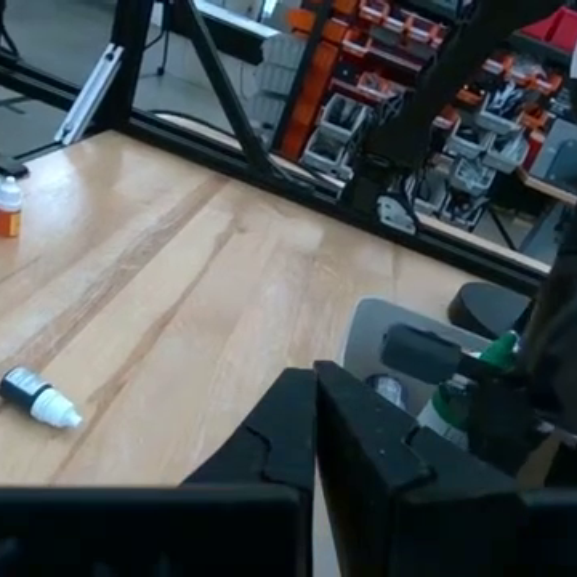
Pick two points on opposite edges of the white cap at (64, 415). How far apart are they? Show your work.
Real span: about 2.6 cm
Edge pixels: (38, 399), (79, 424)
Span in pixels = sqrt((79 - 38)^2 + (424 - 399)^2) = 48 px
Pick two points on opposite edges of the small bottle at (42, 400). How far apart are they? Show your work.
Real span: about 4.7 cm
Edge pixels: (5, 376), (78, 423)
Span in pixels = sqrt((78 - 5)^2 + (423 - 376)^2) = 87 px
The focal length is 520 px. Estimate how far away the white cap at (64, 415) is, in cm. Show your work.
Depth = focal length * real span / span in pixels = 520 * 2.6 / 48 = 28.2 cm
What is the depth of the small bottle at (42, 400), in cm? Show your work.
Depth = focal length * real span / span in pixels = 520 * 4.7 / 87 = 28.1 cm
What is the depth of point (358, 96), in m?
2.310
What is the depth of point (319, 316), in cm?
47.5
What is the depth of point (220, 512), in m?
0.036
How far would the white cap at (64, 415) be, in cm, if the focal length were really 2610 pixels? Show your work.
Depth = focal length * real span / span in pixels = 2610 * 2.6 / 48 = 141.4 cm
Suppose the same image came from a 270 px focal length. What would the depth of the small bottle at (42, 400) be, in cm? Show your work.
Depth = focal length * real span / span in pixels = 270 * 4.7 / 87 = 14.6 cm
